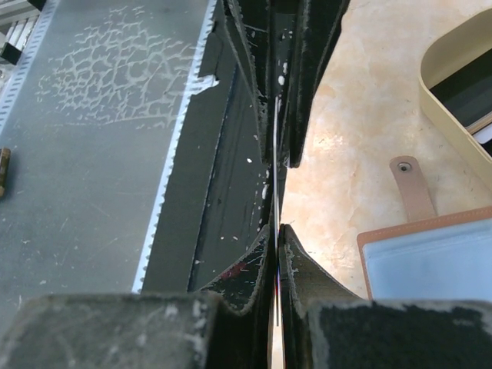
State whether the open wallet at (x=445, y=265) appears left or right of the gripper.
Right, I think.
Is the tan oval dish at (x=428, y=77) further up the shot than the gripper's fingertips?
Yes.
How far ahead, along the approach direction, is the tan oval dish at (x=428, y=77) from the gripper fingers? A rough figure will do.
I'd say 16 centimeters.
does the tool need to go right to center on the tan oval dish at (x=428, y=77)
Yes.
